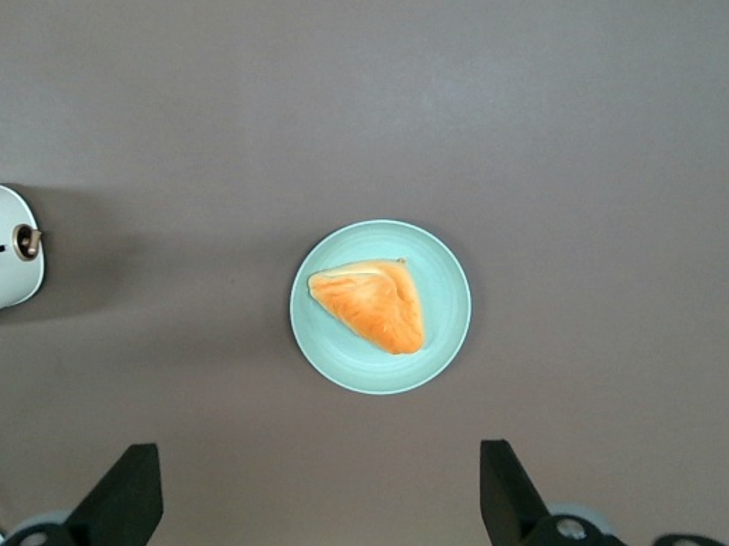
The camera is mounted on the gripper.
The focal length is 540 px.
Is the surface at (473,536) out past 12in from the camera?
Yes
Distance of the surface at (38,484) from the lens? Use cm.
66.3cm
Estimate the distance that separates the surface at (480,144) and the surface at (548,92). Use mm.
90mm
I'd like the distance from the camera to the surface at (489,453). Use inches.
5.5in
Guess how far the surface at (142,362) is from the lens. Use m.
0.632m
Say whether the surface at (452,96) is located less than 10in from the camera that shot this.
No
